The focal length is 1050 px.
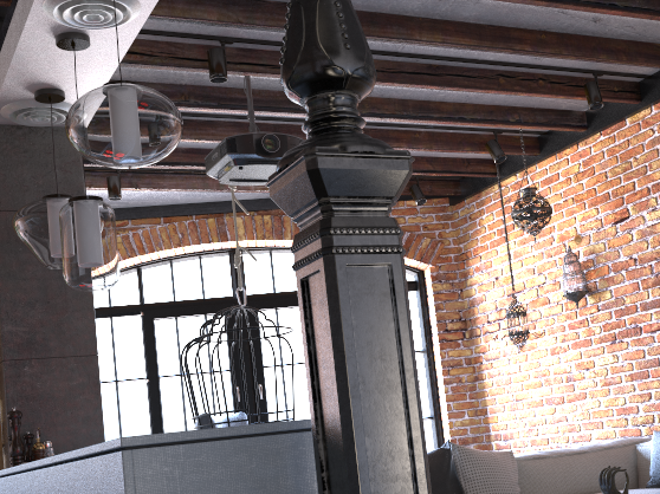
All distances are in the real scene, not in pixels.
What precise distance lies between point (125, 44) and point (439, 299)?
170 inches

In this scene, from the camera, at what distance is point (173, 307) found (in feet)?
26.3

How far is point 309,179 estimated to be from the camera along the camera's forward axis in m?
1.75

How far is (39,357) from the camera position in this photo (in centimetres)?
473

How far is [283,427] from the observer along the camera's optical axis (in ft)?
6.51

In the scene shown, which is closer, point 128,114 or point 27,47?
point 128,114

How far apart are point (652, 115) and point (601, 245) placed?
0.88 meters

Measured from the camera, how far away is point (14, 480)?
3024mm

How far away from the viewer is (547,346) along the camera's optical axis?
23.1 ft

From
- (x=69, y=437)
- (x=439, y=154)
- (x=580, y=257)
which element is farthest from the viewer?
(x=439, y=154)

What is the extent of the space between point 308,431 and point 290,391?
43750 millimetres

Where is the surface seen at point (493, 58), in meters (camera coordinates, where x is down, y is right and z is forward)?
(-0.99, 0.86, 5.54)

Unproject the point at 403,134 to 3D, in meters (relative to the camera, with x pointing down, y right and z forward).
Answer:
(-0.70, 0.46, 6.60)

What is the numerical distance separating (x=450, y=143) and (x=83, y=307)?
2.81 metres

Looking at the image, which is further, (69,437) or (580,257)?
(580,257)

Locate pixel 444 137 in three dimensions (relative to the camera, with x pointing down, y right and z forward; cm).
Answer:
(-70, 73, 672)

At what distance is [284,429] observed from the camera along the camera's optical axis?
1.98m

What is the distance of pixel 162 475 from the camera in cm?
187

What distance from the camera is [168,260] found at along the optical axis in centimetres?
803

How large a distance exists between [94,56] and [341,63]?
8.63 feet

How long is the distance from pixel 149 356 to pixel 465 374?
2370 millimetres

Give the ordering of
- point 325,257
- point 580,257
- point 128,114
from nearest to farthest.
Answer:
point 325,257, point 128,114, point 580,257

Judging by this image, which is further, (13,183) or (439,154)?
(439,154)
